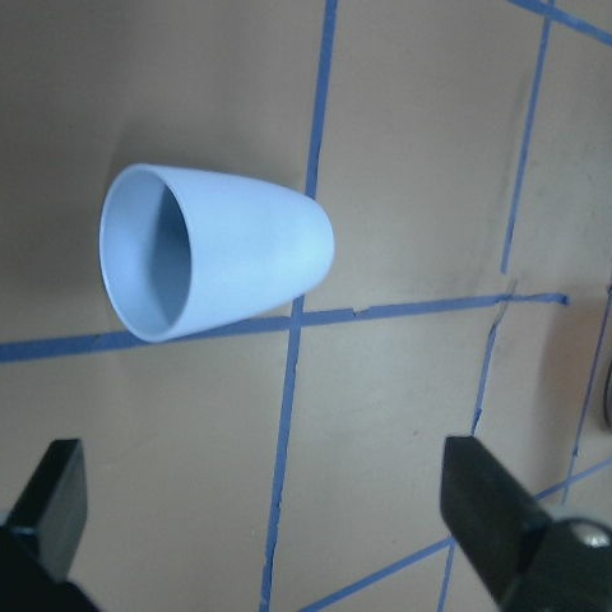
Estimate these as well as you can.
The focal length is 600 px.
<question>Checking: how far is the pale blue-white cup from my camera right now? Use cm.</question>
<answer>26.2 centimeters</answer>
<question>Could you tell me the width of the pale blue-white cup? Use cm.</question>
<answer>7.5 centimeters</answer>
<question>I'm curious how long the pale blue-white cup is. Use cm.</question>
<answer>12.9 centimeters</answer>
